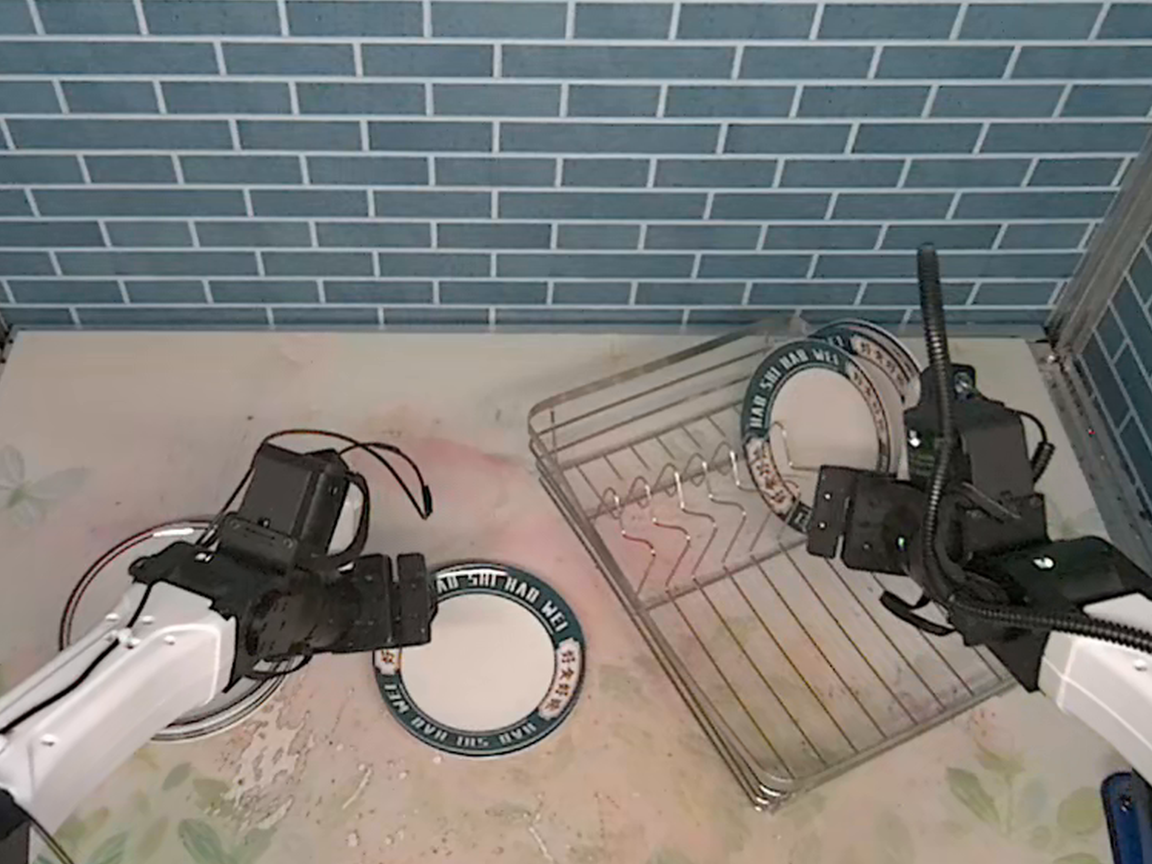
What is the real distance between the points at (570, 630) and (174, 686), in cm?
46.4
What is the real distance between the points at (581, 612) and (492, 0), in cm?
53.6
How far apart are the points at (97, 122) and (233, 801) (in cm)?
63.0
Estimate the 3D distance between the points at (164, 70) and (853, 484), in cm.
69.6
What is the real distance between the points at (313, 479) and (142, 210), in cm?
55.9
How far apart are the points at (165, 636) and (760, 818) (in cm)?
52.9
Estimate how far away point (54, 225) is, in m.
1.17
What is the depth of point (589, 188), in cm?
112.4
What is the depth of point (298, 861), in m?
0.87
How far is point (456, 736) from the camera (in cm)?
91.4
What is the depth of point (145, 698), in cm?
55.7
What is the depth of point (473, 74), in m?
1.03
